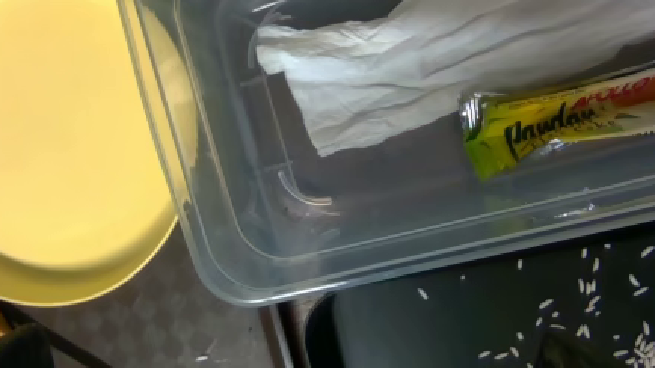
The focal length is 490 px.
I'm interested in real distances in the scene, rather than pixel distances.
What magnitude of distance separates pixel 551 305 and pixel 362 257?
13.7 centimetres

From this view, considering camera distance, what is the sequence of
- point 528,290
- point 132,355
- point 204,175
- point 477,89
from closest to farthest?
point 204,175 < point 477,89 < point 528,290 < point 132,355

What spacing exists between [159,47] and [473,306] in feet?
0.643

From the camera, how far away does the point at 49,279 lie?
0.270 metres

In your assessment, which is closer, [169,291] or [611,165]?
[611,165]

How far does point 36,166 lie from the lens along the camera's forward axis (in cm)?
26.8

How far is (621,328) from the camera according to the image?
252 mm

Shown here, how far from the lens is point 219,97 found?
0.808 feet

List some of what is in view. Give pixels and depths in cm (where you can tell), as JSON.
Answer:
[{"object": "clear tub", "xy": [199, 223]}, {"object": "green-and-yellow wrapper", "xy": [625, 101], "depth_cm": 21.9}, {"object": "white napkin", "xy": [489, 26], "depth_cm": 22.4}]

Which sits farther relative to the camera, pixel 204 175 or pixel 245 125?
pixel 245 125

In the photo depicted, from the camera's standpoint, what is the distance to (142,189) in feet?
0.865

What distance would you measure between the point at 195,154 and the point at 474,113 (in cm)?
13.0

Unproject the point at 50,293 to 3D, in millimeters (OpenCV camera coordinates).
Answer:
(-158, 62, 265)

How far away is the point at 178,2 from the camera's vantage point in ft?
0.588

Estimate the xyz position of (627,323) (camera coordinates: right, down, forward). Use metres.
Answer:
(0.147, 0.069, 0.252)

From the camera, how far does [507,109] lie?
8.72 inches

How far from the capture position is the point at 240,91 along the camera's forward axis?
253 millimetres
